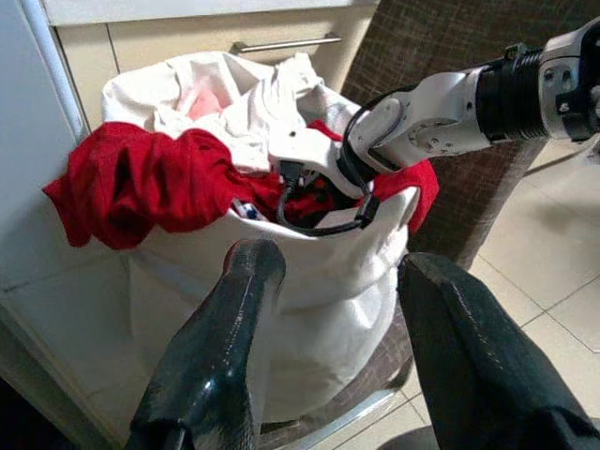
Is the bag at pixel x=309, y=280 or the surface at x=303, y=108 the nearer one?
bag at pixel x=309, y=280
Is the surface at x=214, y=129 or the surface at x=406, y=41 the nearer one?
surface at x=214, y=129
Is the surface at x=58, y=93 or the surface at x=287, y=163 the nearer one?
surface at x=58, y=93
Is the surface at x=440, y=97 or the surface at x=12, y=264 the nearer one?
surface at x=440, y=97
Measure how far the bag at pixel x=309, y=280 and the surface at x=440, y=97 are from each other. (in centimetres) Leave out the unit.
18.7
